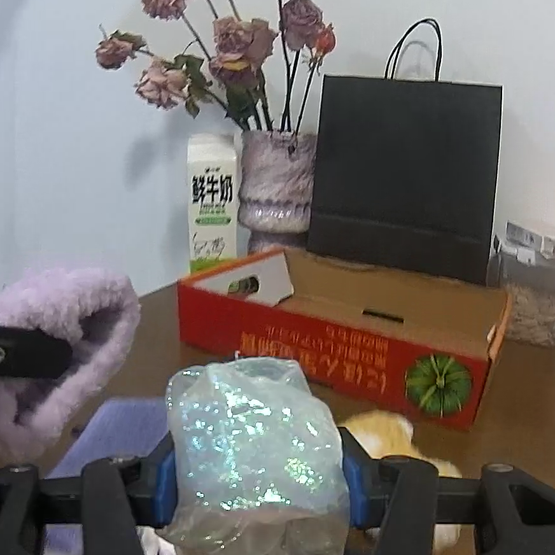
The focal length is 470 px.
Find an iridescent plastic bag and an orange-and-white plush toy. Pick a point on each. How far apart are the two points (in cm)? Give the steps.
Iridescent plastic bag: pixel (263, 497), depth ≈ 10.0 cm
Orange-and-white plush toy: pixel (384, 434), depth ≈ 26.9 cm
Difference across the image ≈ 7.7 cm
Depth difference = 26.9 - 10.0 = 16.9 cm
Total distance = √(difference across the image² + depth difference²) = √(7.7² + 16.9²) = 18.6 cm
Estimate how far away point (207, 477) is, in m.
0.10
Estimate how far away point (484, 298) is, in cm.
52.7
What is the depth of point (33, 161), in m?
1.03
